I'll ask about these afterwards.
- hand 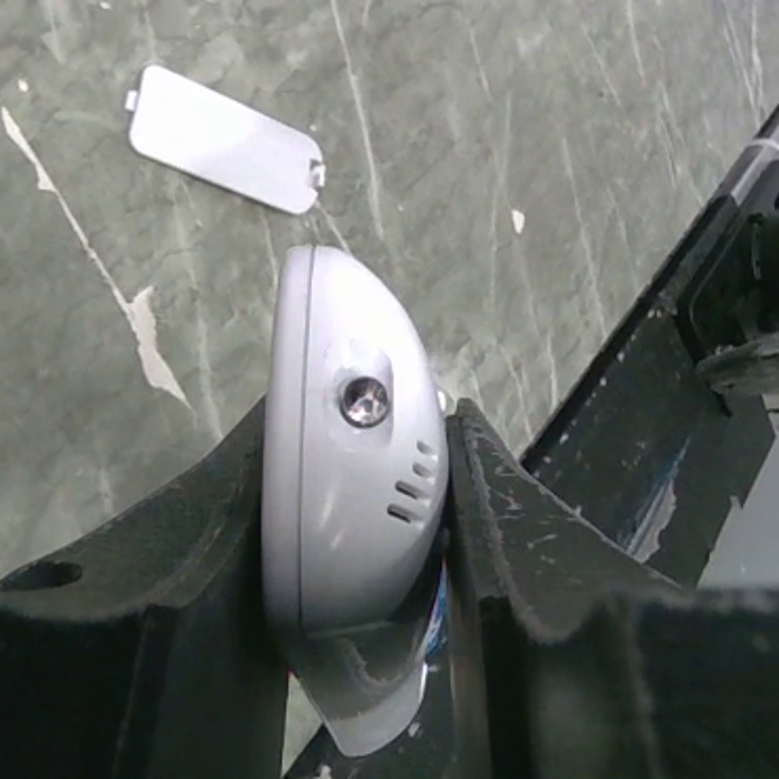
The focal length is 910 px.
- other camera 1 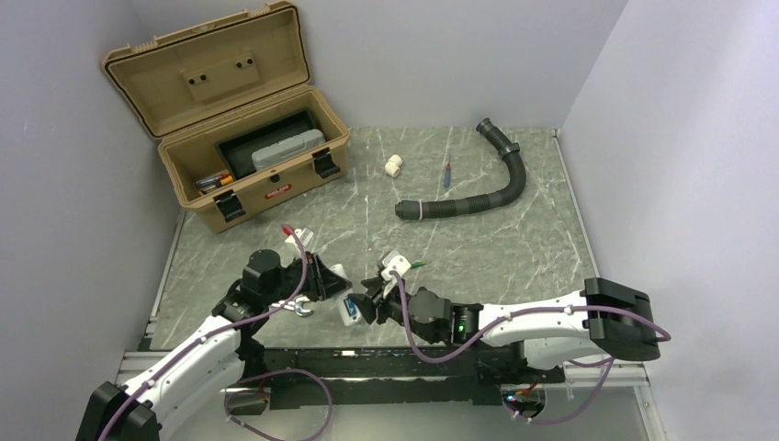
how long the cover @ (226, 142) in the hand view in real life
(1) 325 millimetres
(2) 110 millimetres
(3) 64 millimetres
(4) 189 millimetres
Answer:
3
